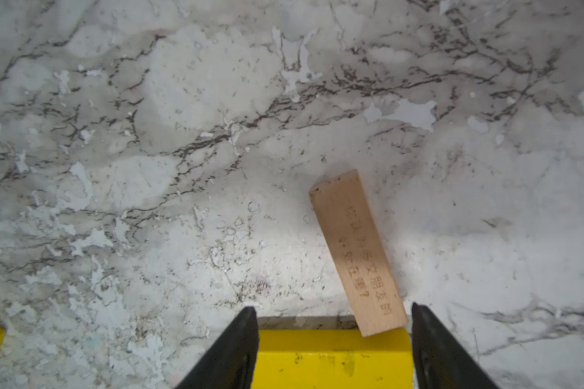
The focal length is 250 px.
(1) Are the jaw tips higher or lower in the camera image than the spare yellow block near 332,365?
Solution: higher
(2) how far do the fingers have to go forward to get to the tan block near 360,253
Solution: 2.9 cm
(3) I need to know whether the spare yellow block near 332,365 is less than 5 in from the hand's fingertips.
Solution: yes
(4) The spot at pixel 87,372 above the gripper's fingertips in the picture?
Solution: no
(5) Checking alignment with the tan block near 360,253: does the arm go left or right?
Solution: right
